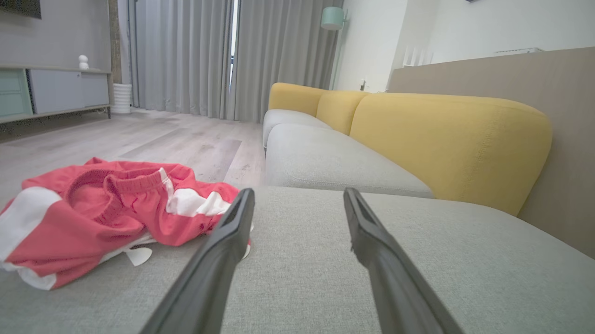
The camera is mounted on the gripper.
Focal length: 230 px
[request] Which lies at a shorter distance from the camera: the point at (504, 62) or the point at (481, 116)?
[reply] The point at (481, 116)
[request] Depth of the point at (275, 42) from the viewer? Measure in mm. A rough figure will do. Don't use digits.
[reply] Three thousand three hundred thirty-three millimetres
[request] What's the camera's distance to the point at (504, 125)? Measure in mm. A rough figure will do. Don't use digits.
[reply] Six hundred eighty millimetres
[request] Tell me the distance between the camera and the point at (91, 127). Measure in mm. A rough figure will do. Don't use digits.
[reply] Two thousand ten millimetres
[request] How far does the camera sit from the point at (512, 302)? Measure in mm. A rough figure will do. Don't use digits.
[reply] Two hundred seventy millimetres
[request] If I'm looking through this camera, how far away is the point at (404, 76)? Measure in mm. A rough figure will do. Don't use digits.
[reply] One thousand six hundred eighty millimetres
